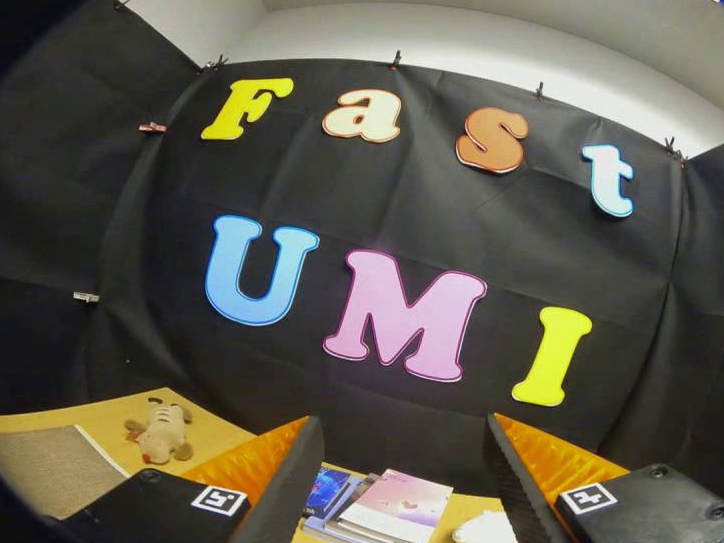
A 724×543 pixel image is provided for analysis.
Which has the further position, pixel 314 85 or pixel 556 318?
pixel 314 85

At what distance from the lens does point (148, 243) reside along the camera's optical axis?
1.027 metres

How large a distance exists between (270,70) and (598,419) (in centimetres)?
178.4

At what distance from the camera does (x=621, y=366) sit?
0.658 meters

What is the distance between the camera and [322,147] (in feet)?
2.998

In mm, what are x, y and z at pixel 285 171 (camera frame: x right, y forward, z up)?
(-235, 923, 340)

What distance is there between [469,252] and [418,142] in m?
0.387

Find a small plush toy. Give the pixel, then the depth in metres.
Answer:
(161, 432), 0.560 metres

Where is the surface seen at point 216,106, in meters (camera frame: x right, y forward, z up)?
(-0.607, 1.061, 0.750)

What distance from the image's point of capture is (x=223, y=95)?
1.066 metres

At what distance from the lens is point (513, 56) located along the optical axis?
90.8cm

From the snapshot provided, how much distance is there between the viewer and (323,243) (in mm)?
869

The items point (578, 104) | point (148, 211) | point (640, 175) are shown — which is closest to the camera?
point (640, 175)

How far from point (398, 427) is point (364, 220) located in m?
0.628

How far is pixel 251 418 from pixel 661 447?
128.7 centimetres

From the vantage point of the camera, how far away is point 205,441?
67.0cm

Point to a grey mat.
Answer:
(50, 467)

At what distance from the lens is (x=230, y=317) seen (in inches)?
35.65

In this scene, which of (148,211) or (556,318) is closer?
(556,318)
